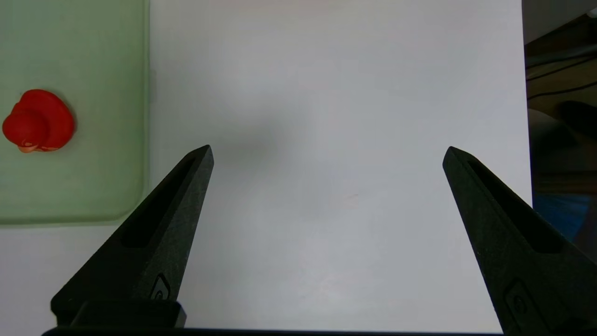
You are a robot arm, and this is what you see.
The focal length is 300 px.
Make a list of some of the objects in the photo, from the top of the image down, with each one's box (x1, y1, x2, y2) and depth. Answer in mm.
1. green plastic tray: [0, 0, 148, 224]; 275 mm
2. red rubber duck: [2, 89, 75, 153]; 239 mm

